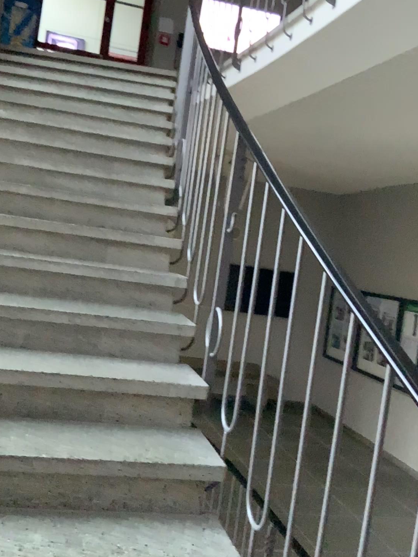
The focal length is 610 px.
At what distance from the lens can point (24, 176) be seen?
3310mm

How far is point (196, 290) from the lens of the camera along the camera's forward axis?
2607 millimetres

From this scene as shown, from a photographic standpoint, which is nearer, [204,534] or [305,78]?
[204,534]

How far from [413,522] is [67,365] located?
4.23 feet

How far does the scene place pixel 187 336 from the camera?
2.41m

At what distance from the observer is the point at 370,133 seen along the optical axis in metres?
4.95

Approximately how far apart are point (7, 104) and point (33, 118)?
0.29m

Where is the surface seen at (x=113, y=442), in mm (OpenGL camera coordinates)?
(-293, -501, -1879)

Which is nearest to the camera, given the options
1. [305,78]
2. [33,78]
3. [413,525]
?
[413,525]

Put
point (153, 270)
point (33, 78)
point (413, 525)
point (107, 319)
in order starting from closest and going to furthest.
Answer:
point (413, 525) → point (107, 319) → point (153, 270) → point (33, 78)

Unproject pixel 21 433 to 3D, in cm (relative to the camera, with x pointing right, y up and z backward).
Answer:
(-56, -46, -183)

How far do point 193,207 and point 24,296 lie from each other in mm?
909

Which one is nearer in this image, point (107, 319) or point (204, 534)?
point (204, 534)

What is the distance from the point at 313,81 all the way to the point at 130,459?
10.2 feet

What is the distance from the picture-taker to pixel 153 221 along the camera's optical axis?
10.3ft

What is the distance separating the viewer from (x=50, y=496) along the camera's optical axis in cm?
172

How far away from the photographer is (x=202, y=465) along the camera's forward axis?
5.97 feet

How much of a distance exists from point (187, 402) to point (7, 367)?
61cm

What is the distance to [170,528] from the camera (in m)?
1.70

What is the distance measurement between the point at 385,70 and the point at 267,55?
0.90 m

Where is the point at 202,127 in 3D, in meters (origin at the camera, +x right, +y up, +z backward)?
(-0.04, 0.79, -3.19)

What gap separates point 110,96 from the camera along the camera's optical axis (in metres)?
4.68

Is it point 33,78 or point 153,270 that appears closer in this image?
point 153,270
